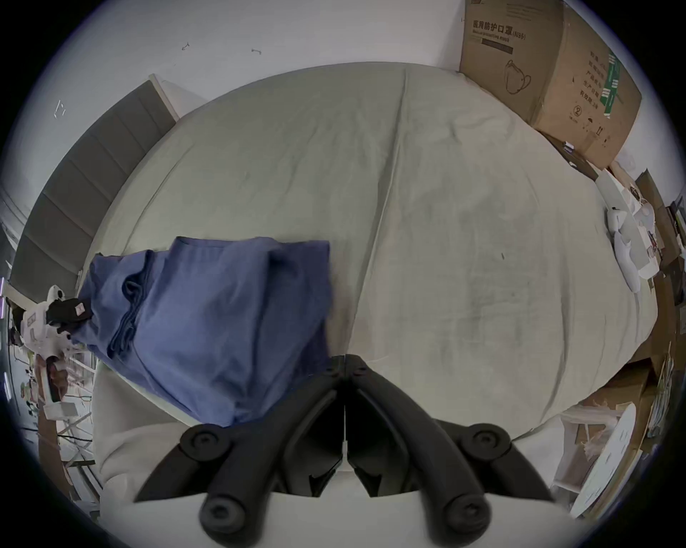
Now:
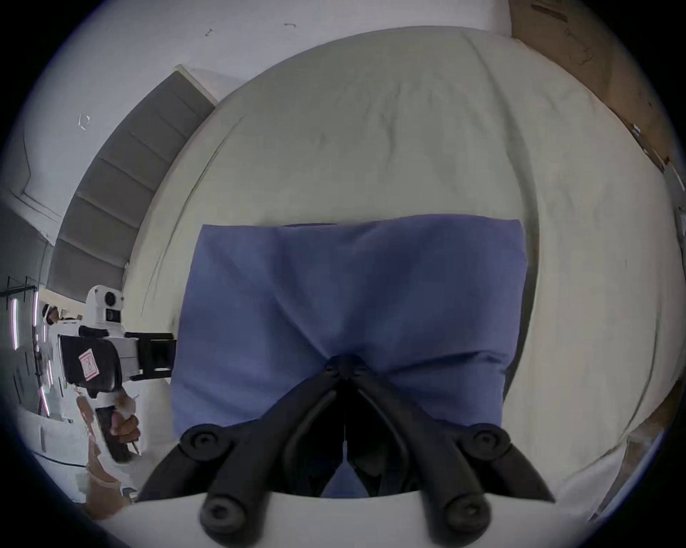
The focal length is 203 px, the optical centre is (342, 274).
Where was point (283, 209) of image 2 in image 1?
[210, 230]
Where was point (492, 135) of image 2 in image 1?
[372, 169]
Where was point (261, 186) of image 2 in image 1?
[197, 211]
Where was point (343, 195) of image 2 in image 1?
[249, 221]
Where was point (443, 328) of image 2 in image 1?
[298, 309]
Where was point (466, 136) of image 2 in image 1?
[348, 172]
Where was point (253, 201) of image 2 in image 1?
[190, 223]
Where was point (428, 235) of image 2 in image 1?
[295, 248]
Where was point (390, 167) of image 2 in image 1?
[284, 200]
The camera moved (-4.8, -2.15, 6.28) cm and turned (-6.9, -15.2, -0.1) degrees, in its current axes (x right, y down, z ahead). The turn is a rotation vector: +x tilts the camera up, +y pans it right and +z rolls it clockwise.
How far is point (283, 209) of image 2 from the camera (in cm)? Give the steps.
Same point in image 1: (210, 230)
Lens distortion: too large to triangulate
Depth by eye ≈ 17.8 cm
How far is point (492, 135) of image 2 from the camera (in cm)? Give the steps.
Same point in image 1: (372, 169)
Lens distortion: too large to triangulate
Depth by eye ≈ 12.2 cm
